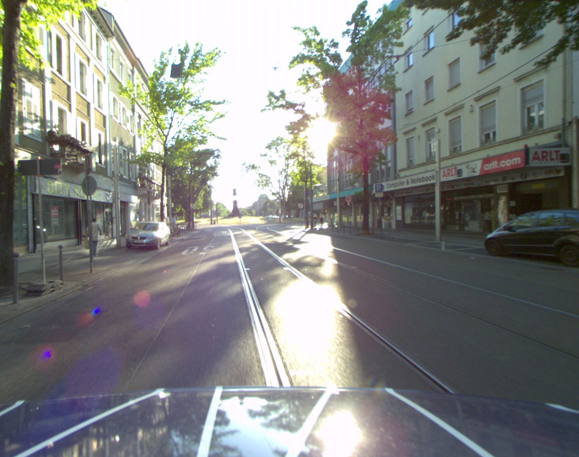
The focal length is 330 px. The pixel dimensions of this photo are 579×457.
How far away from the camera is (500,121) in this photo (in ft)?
65.2

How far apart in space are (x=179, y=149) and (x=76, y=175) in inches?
251

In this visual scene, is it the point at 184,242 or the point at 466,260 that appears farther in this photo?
the point at 184,242

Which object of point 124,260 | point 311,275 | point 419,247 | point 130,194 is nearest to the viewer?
point 311,275

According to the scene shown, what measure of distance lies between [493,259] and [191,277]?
35.4ft

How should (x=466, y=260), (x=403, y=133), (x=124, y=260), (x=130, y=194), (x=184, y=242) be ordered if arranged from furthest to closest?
1. (x=403, y=133)
2. (x=130, y=194)
3. (x=184, y=242)
4. (x=466, y=260)
5. (x=124, y=260)

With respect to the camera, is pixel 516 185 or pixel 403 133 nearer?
pixel 516 185

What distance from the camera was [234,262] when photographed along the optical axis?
40.2 feet

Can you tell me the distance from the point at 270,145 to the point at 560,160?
66159mm

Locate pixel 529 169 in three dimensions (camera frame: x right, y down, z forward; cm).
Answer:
(957, -247, 1617)

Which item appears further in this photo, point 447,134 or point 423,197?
point 423,197

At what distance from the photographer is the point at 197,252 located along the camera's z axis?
15.7 metres

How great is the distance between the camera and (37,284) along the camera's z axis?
24.6 ft

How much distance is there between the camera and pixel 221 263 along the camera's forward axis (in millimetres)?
11777

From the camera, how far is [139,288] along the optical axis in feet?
25.3

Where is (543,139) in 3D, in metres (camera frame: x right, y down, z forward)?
(11.02, -4.02, 17.67)

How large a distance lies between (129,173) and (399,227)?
77.7 ft

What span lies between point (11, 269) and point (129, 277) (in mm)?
3923

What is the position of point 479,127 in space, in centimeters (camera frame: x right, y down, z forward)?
(1027, -571, 2134)

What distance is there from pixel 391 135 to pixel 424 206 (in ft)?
20.6

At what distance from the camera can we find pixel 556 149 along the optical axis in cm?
1679

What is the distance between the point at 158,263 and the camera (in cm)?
1216

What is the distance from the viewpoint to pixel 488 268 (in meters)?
11.8
